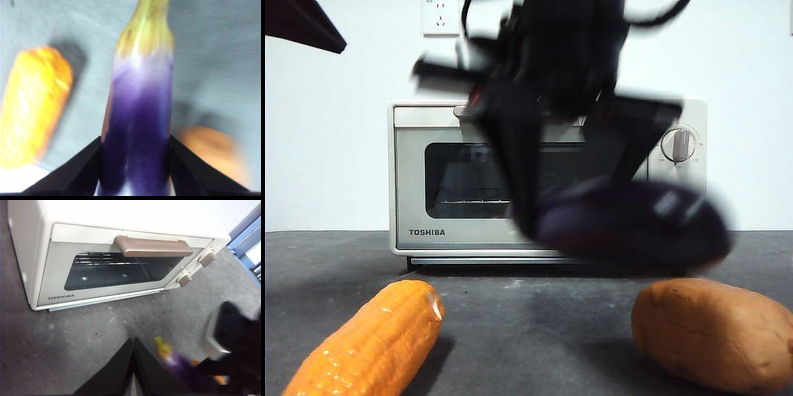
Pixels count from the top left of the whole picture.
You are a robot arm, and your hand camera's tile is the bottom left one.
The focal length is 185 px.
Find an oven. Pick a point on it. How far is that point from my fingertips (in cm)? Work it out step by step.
Where the fingertips would meet: pixel (134, 342), depth ≈ 12.3 cm
Oven: pixel (40, 249), depth ≈ 20.5 cm
Forward = object depth − fingertip depth = 20.5 − 12.3 = 8.2 cm
Right of the fingertips ≈ -10.3 cm
Down from the fingertips ≈ -8.4 cm
Distance = √(forward² + right² + down²) = √(8.2² + (-10.3)² + (-8.4)²) = 15.6 cm
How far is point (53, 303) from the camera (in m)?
0.311
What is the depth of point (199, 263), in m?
0.417
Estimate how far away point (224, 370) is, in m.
0.232
